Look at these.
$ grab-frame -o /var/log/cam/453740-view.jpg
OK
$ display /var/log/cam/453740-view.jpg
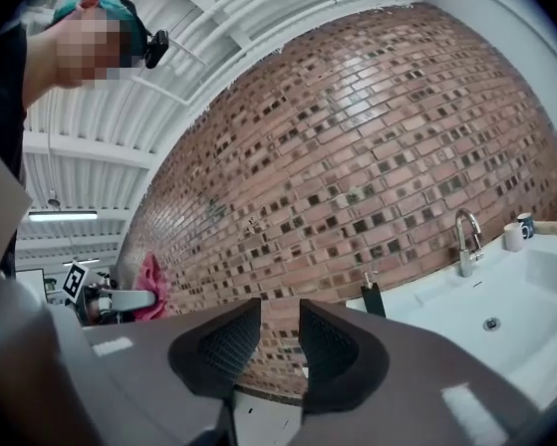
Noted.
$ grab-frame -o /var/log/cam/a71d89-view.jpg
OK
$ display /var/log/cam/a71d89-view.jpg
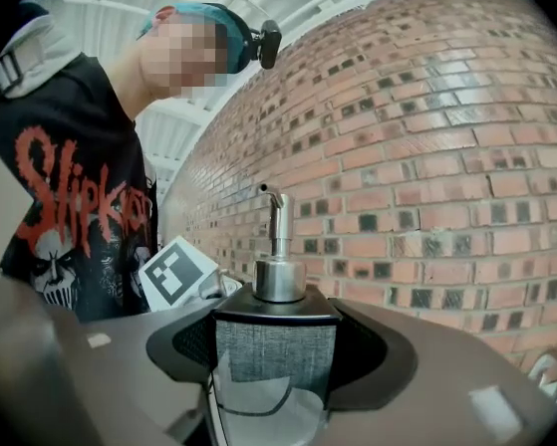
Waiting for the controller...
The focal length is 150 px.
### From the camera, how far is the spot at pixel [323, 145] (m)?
I'd say 0.457 metres.

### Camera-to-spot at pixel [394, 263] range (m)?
That's 0.301 metres.

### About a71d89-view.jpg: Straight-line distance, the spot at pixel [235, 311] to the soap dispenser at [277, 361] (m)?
It comes to 0.040 metres.

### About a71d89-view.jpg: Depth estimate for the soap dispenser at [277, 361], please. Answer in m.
Roughly 0.071 metres.

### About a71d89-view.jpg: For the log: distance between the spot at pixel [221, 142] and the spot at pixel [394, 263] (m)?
About 1.245 metres, straight-line.

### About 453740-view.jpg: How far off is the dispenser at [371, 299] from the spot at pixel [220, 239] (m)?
Around 0.854 metres, point to point.

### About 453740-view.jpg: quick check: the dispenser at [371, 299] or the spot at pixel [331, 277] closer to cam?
the dispenser at [371, 299]

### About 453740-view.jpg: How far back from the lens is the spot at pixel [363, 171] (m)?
The depth is 0.557 metres.

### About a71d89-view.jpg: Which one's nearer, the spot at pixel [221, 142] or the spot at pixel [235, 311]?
The spot at pixel [235, 311] is the nearer one.

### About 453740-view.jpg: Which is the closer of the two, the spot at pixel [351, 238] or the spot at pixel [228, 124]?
The spot at pixel [351, 238].

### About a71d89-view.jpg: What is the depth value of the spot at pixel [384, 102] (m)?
It's about 0.316 metres away.

